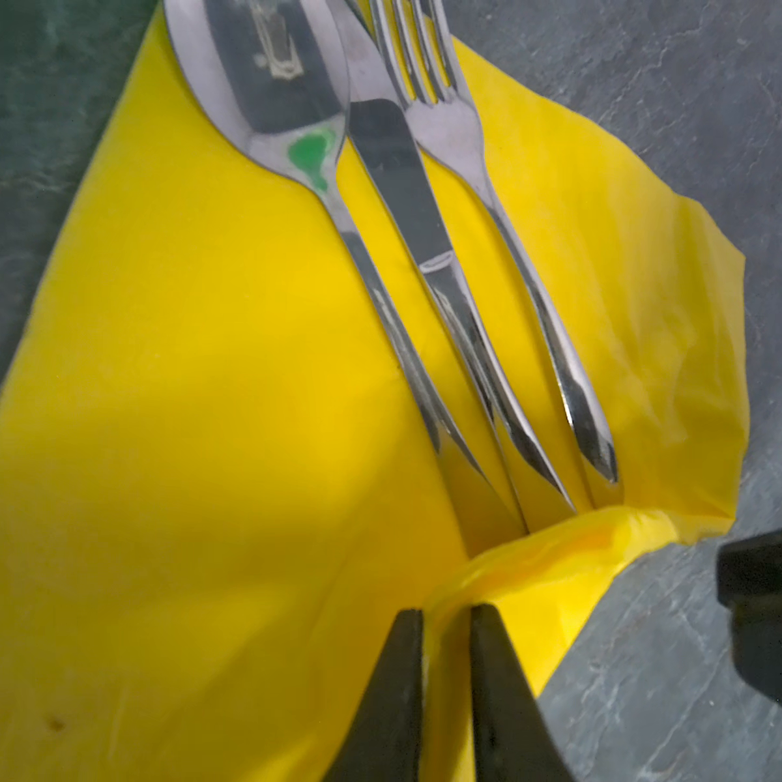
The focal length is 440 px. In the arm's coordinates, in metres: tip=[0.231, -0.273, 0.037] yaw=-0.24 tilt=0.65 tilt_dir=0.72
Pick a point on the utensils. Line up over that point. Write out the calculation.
Utensils: at (435, 258)
Going straight down, the gripper lands at: (435, 639)
Offset right in the picture ≈ 0.008 m
Offset up in the picture ≈ 0.083 m
Picture right, in the arm's axes = (cos(yaw), sin(yaw)) = (cos(-0.24), sin(-0.24)) = (0.971, -0.238)
Picture up, in the arm's axes = (-sin(yaw), cos(yaw)) = (0.238, 0.971)
Move = offset right × picture right + offset up × picture up = 0.008 × (0.971, -0.238) + 0.083 × (0.238, 0.971) = (0.028, 0.079) m
New position = tip + move = (0.231, -0.273) + (0.028, 0.079) = (0.259, -0.194) m
Length of the move = √(0.028² + 0.079²) = 0.084 m
Lined up before moving (within 0.02 m)? 0.084 ≥ 0.02, so no
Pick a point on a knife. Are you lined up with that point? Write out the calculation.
Knife: at (394, 170)
Going straight down, the gripper lands at: (435, 639)
Offset right in the picture ≈ -0.004 m
Offset up in the picture ≈ 0.103 m
Picture right, in the arm's axes = (cos(yaw), sin(yaw)) = (cos(-0.24), sin(-0.24)) = (0.971, -0.238)
Picture up, in the arm's axes = (-sin(yaw), cos(yaw)) = (0.238, 0.971)
Move = offset right × picture right + offset up × picture up = -0.004 × (0.971, -0.238) + 0.103 × (0.238, 0.971) = (0.021, 0.101) m
New position = tip + move = (0.231, -0.273) + (0.021, 0.101) = (0.252, -0.172) m
Length of the move = √(0.021² + 0.101²) = 0.103 m
Lined up (within 0.02 m)? 0.103 ≥ 0.02, so no
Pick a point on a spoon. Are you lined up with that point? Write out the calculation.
Spoon: at (266, 82)
Going straight down, the gripper lands at: (435, 639)
Offset right in the picture ≈ -0.035 m
Offset up in the picture ≈ 0.114 m
Picture right, in the arm's axes = (cos(yaw), sin(yaw)) = (cos(-0.24), sin(-0.24)) = (0.971, -0.238)
Picture up, in the arm's axes = (-sin(yaw), cos(yaw)) = (0.238, 0.971)
Move = offset right × picture right + offset up × picture up = -0.035 × (0.971, -0.238) + 0.114 × (0.238, 0.971) = (-0.007, 0.119) m
New position = tip + move = (0.231, -0.273) + (-0.007, 0.119) = (0.224, -0.154) m
Length of the move = √((-0.007)² + 0.119²) = 0.119 m
Lined up (within 0.02 m)? 0.119 ≥ 0.02, so no
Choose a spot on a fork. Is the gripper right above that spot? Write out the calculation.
Fork: at (456, 135)
Going straight down, the gripper lands at: (435, 639)
Offset right in the picture ≈ 0.014 m
Offset up in the picture ≈ 0.116 m
Picture right, in the arm's axes = (cos(yaw), sin(yaw)) = (cos(-0.24), sin(-0.24)) = (0.971, -0.238)
Picture up, in the arm's axes = (-sin(yaw), cos(yaw)) = (0.238, 0.971)
Move = offset right × picture right + offset up × picture up = 0.014 × (0.971, -0.238) + 0.116 × (0.238, 0.971) = (0.041, 0.109) m
New position = tip + move = (0.231, -0.273) + (0.041, 0.109) = (0.272, -0.164) m
Length of the move = √(0.041² + 0.109²) = 0.116 m
Lined up (within 0.02 m)? 0.116 ≥ 0.02, so no
